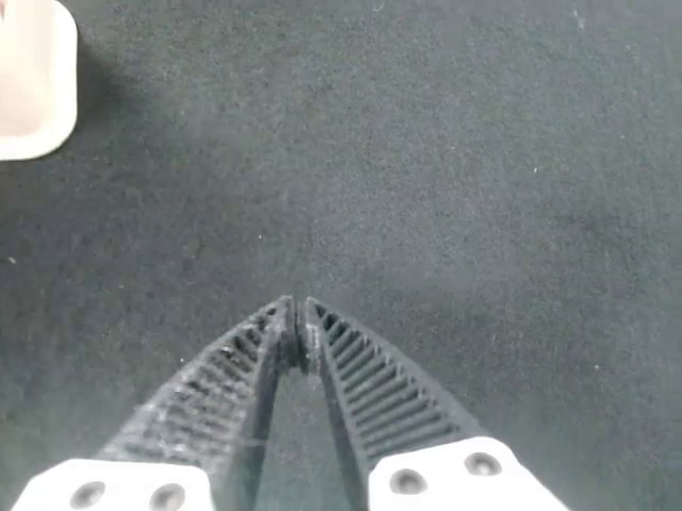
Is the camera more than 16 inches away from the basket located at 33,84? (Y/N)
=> N
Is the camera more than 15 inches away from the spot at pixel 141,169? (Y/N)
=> N
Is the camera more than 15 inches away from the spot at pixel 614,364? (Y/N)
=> N
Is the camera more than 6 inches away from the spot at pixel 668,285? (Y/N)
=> Y
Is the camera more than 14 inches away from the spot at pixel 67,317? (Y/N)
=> N
